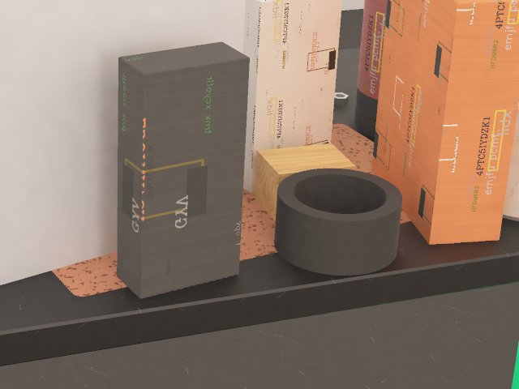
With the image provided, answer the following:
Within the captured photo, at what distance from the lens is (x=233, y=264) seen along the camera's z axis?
104.4 cm

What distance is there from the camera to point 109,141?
1.032m

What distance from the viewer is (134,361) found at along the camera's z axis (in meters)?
2.242

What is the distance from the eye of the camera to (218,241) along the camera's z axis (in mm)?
1027

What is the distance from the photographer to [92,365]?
2224mm

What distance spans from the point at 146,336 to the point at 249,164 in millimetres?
233

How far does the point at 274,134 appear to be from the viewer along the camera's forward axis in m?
1.180

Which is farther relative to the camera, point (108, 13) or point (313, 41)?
point (313, 41)

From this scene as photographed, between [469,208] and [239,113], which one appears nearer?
[239,113]

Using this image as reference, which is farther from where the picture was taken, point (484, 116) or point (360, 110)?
point (360, 110)

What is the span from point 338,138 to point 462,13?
0.308 metres

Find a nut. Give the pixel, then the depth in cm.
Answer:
[340, 99], 139.7 cm

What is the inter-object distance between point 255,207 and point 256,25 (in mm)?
158

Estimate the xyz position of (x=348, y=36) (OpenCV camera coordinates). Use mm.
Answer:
(257, -459, 3885)

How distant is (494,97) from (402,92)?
0.358 feet

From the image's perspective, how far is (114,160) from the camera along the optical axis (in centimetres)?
104.2

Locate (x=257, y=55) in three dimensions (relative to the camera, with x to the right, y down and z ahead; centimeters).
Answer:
(-0.2, -11.8, 113.6)

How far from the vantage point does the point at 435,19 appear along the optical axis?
1073 mm
